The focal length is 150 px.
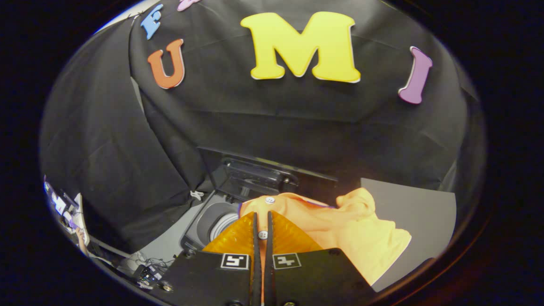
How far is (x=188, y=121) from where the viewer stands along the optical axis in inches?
31.32

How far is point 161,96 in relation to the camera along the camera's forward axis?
696 millimetres

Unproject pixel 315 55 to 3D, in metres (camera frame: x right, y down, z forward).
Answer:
(0.139, -0.345, 0.359)

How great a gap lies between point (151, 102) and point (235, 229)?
3.644 ft

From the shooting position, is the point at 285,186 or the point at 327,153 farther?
the point at 327,153

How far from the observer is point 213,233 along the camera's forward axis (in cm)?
44.5

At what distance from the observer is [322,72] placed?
40.2cm

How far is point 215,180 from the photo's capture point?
0.455 metres

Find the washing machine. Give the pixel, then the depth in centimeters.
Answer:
(208, 221), 45.4 centimeters

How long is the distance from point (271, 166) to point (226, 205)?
0.289 meters

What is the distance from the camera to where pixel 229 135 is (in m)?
0.770

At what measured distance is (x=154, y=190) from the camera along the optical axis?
38.81 inches

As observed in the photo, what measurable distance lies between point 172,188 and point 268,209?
1381 millimetres

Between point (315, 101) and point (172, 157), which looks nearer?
point (315, 101)

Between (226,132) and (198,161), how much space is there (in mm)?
581

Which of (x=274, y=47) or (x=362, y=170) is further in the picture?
(x=362, y=170)

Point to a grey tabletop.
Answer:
(419, 211)

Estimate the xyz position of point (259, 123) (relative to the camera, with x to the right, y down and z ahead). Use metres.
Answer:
(-0.055, -0.148, 0.655)

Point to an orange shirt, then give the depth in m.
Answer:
(350, 226), 0.123 m

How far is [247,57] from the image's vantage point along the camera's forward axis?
1.376 ft
